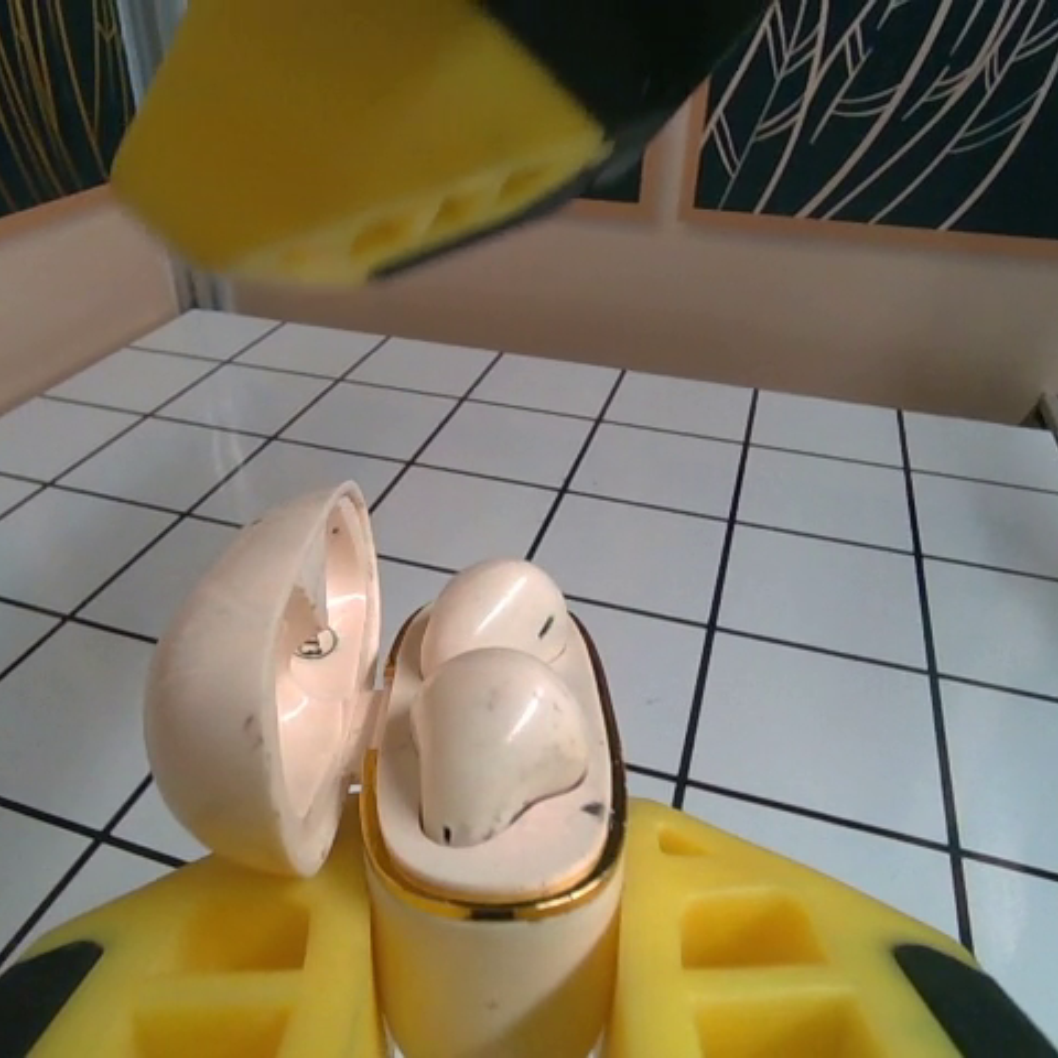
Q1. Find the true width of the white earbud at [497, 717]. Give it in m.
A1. 0.014 meters.

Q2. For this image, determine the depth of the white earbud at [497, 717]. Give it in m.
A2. 0.066 meters.

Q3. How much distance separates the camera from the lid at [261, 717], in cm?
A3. 6.1 centimeters.

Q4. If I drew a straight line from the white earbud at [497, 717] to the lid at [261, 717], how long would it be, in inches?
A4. 0.7 inches.

